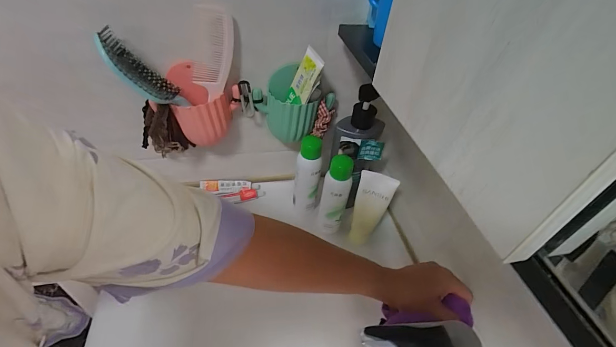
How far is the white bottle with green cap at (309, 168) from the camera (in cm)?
55.2
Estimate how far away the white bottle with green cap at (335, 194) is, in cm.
52.6
